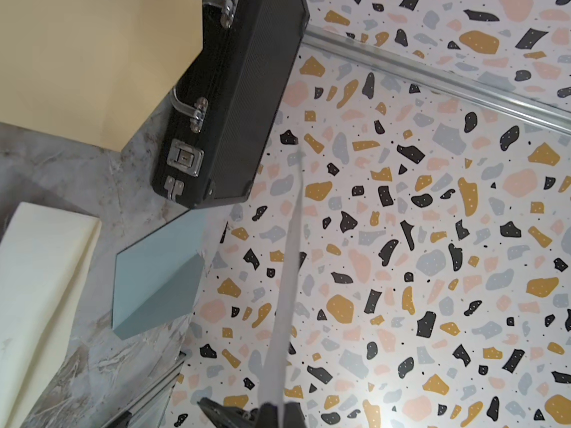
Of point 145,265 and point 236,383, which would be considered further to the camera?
point 236,383

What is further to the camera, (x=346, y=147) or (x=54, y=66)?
(x=346, y=147)

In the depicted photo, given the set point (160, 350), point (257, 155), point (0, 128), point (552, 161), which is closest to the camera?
point (0, 128)

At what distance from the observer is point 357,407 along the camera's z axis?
2.408 feet

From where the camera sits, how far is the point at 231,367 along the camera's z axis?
29.91 inches

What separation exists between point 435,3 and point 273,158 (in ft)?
1.261

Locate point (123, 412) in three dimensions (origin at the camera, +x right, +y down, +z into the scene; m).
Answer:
(-0.275, 0.317, 0.552)

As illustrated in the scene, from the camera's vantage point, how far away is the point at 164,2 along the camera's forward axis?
0.283 m

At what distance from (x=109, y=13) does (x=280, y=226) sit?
531 millimetres

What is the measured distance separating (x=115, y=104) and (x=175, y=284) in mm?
311

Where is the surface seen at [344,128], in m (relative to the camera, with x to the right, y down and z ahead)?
(0.124, -0.168, 0.728)

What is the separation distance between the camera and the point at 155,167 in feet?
1.257

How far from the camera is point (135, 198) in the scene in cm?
36.9

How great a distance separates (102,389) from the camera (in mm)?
452

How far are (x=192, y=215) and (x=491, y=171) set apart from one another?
60.1cm

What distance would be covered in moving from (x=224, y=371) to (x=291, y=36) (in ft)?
2.156

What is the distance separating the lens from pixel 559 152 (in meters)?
0.679

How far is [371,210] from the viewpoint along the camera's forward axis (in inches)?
28.58

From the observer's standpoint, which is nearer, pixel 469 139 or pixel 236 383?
pixel 469 139

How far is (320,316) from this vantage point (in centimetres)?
74.0

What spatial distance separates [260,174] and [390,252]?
32.3cm

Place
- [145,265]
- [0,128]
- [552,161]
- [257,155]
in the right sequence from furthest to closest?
[552,161] > [257,155] > [145,265] > [0,128]

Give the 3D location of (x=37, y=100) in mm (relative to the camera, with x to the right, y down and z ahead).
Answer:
(-165, -71, 225)
